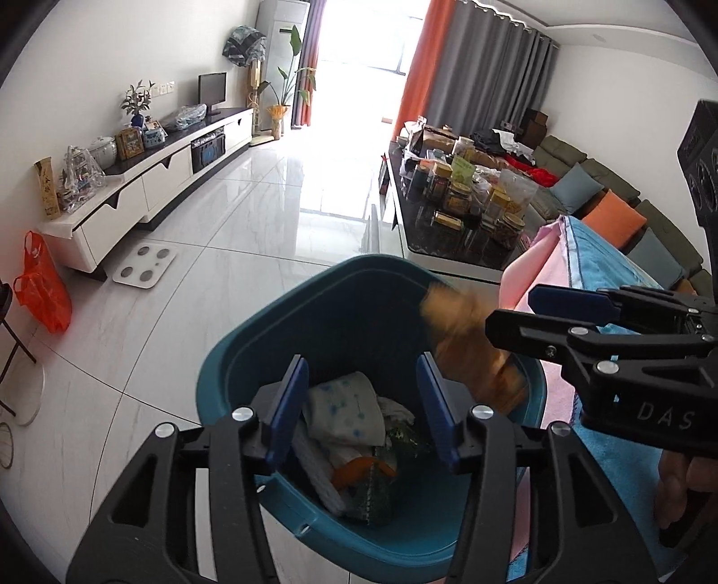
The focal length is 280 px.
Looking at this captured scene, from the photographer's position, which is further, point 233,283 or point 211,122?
point 211,122

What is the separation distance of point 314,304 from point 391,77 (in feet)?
12.647

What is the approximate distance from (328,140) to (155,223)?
2.209 metres

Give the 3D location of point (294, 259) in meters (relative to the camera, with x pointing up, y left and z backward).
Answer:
(0.137, 0.300, -1.217)

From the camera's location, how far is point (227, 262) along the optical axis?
1.105 m

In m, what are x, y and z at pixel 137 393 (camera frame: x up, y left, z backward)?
(-0.321, 0.692, -0.593)

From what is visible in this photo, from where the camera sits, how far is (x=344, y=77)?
2.834 meters

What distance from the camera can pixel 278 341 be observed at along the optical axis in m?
0.173

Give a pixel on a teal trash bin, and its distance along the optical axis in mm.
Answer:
[359, 288], 204 mm

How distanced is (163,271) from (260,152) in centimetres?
174.5

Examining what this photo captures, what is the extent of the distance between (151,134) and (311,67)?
2357mm

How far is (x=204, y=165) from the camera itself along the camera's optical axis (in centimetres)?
153.1

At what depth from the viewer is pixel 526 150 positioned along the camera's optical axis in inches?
88.90

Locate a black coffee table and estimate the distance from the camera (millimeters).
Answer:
(449, 234), 813 millimeters

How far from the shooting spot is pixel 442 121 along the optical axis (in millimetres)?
2916

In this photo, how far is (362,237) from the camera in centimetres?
146.7

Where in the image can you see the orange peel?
(359,470)

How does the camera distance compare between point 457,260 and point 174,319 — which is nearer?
point 457,260

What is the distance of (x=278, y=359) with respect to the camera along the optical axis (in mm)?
179

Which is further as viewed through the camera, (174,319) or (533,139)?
(533,139)
